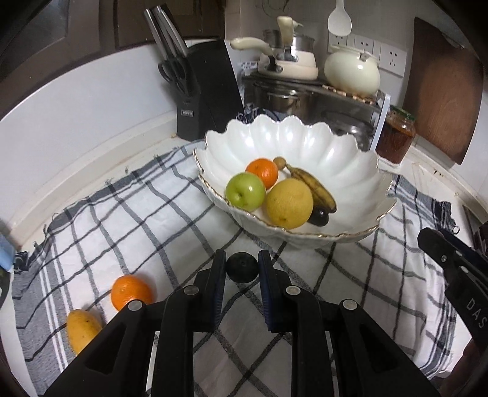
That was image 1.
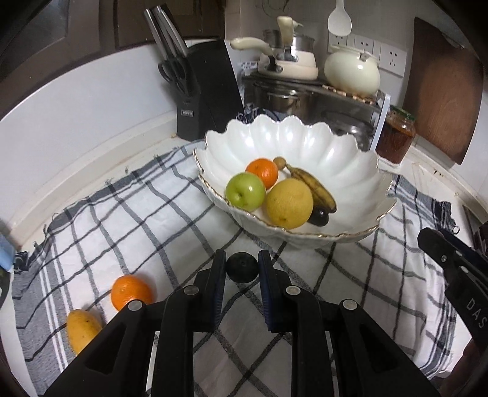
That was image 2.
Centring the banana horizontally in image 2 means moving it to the left.
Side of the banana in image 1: right.
